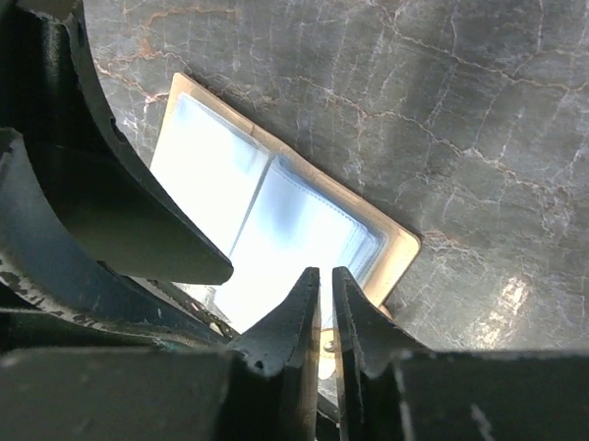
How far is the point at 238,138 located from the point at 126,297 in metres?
0.12

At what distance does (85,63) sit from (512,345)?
7.54 inches

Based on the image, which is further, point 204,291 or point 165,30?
point 204,291

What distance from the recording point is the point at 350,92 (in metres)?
0.19

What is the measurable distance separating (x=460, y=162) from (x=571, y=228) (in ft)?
0.16

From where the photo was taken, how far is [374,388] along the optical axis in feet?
0.14

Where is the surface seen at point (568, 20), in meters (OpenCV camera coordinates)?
(0.094, -0.069, 0.138)

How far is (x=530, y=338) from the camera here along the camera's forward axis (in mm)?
172

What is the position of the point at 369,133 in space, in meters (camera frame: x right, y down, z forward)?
(0.034, -0.039, 0.188)

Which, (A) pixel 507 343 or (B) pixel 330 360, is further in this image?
(B) pixel 330 360

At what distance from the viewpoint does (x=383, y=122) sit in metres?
0.18

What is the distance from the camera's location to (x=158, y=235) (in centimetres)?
16.6

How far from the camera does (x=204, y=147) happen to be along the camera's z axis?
0.23 meters

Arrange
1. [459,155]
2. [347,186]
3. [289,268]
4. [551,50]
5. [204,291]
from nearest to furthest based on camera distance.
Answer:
1. [551,50]
2. [459,155]
3. [347,186]
4. [289,268]
5. [204,291]

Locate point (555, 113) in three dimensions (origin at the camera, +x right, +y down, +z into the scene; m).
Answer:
(0.095, -0.039, 0.147)

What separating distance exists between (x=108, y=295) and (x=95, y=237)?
56 millimetres

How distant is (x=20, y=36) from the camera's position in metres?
0.11

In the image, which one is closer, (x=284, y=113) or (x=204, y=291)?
(x=284, y=113)

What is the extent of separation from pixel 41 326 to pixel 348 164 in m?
0.14

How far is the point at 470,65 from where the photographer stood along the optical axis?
0.521 ft

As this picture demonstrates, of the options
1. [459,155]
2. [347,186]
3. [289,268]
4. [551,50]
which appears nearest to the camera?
[551,50]

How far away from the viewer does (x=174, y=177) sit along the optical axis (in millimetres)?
254

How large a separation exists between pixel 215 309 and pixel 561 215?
203mm
